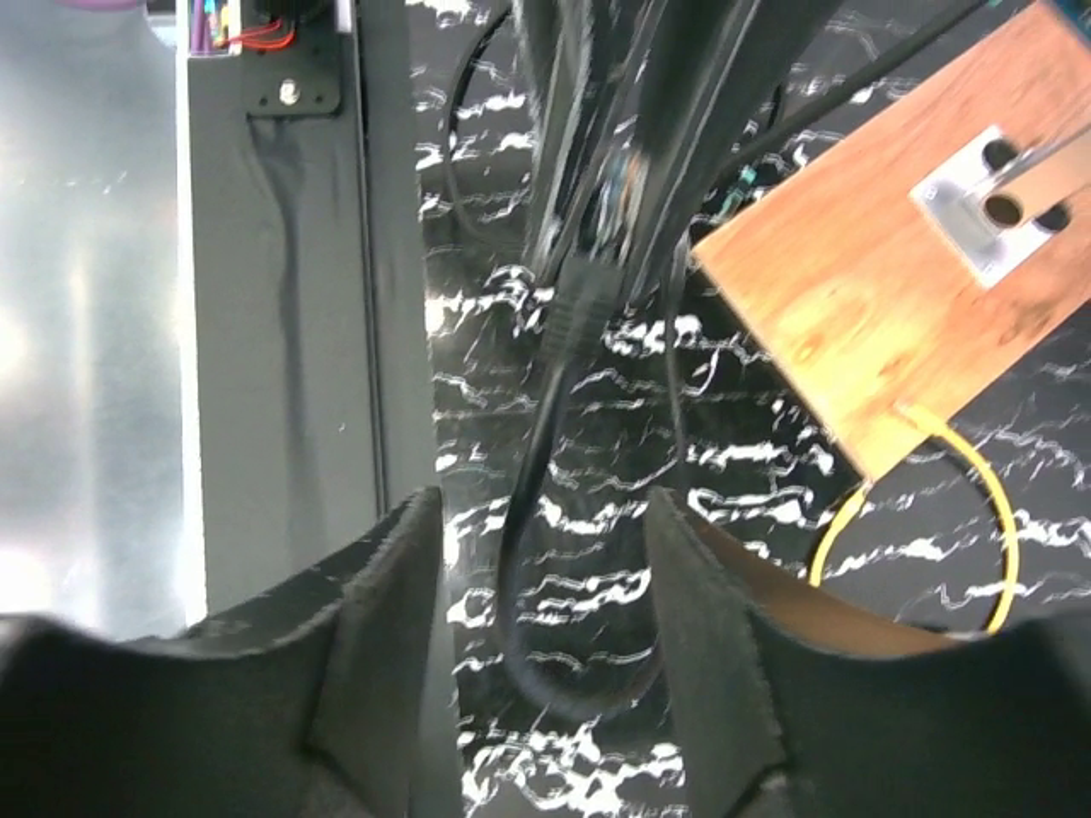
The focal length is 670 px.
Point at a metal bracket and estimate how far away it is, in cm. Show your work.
Position in the image: (294, 80)
Edges: (243, 65), (340, 62)
Size in the image = sqrt((340 - 243)^2 + (65 - 62)^2) = 97 px
Real size ≈ 7.1 cm
Distance = focal length * real size / size in the image = 670 * 7.1 / 97 = 49.0 cm
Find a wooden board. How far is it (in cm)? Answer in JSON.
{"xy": [842, 280], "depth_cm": 51.0}
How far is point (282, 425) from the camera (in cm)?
46.6
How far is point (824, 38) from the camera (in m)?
0.552
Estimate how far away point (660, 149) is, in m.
0.121
